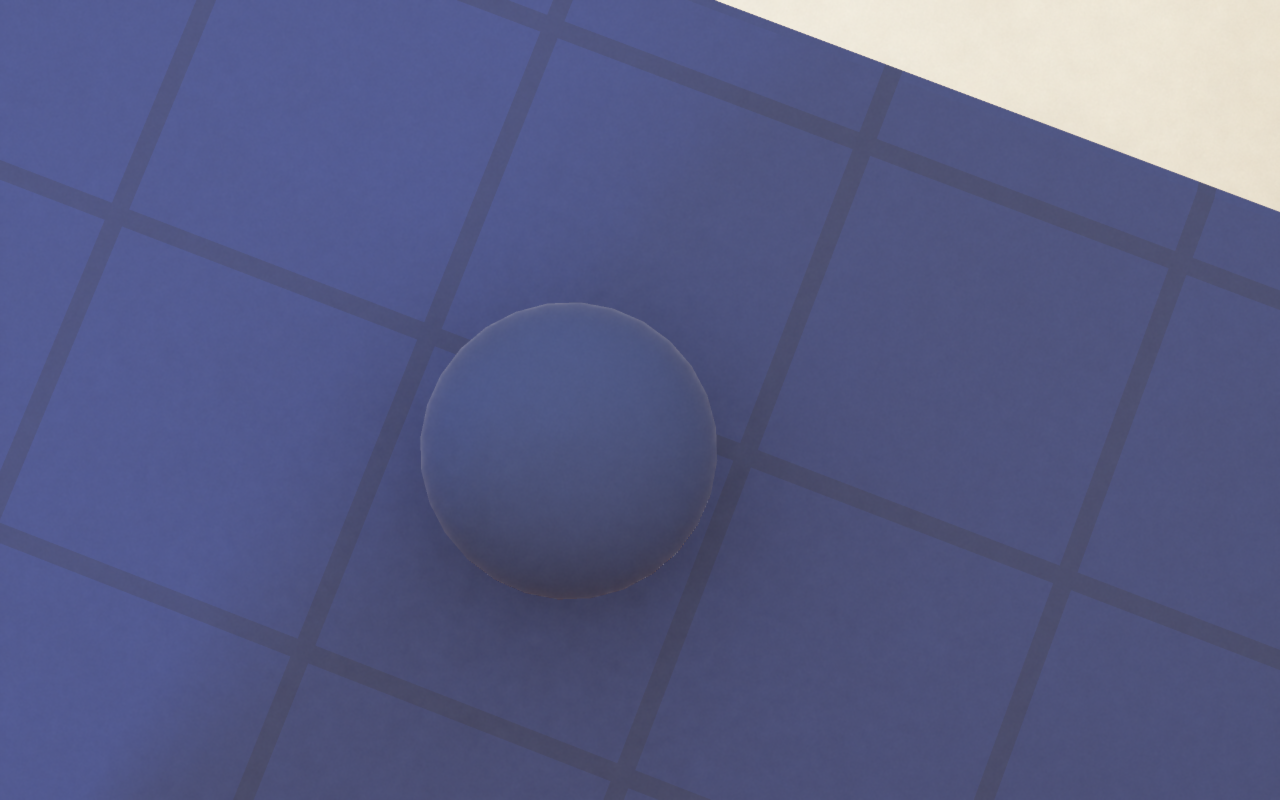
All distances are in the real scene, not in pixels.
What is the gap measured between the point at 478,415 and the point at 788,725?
68 mm

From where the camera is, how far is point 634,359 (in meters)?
0.349

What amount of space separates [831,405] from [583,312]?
1.82 inches

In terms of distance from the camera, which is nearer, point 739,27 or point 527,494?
point 527,494

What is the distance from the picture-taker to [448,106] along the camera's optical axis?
38.9cm

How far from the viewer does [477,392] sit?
348 mm

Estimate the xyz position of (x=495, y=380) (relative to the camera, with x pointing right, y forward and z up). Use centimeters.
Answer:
(-1.9, 34.8, 0.3)

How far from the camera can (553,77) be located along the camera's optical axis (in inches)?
15.33

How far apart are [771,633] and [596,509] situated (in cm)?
4.7

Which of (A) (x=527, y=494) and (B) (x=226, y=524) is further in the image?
(B) (x=226, y=524)

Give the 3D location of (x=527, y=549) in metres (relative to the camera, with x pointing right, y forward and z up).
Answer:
(-0.014, 0.348, -0.019)

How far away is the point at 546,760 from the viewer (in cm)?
37.7

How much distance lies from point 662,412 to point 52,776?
10.3cm

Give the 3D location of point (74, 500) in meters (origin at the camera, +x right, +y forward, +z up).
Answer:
(-0.080, 0.382, -0.014)

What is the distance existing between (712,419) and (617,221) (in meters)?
0.041

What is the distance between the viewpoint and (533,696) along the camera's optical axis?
0.378 meters

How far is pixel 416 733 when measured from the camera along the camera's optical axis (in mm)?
378

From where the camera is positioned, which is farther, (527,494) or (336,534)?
(336,534)

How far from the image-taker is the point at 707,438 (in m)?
0.355

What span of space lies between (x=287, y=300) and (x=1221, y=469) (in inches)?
5.31

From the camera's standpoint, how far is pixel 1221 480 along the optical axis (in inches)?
15.04
